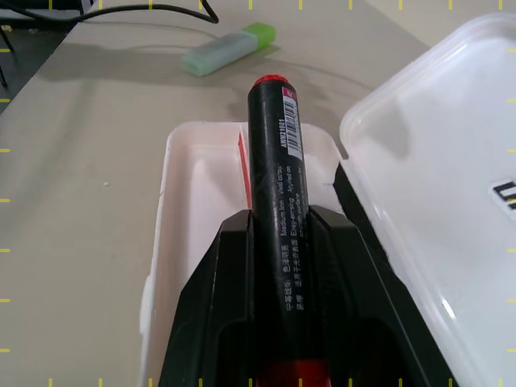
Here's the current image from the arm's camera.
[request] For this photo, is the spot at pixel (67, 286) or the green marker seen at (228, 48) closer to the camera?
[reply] the spot at pixel (67, 286)
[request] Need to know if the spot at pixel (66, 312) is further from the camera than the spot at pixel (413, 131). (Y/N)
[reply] N
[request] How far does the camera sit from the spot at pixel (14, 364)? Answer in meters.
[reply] 0.103 meters
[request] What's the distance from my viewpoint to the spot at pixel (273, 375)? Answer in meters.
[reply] 0.068 meters
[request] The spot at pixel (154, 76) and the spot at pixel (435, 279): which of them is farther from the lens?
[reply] the spot at pixel (154, 76)
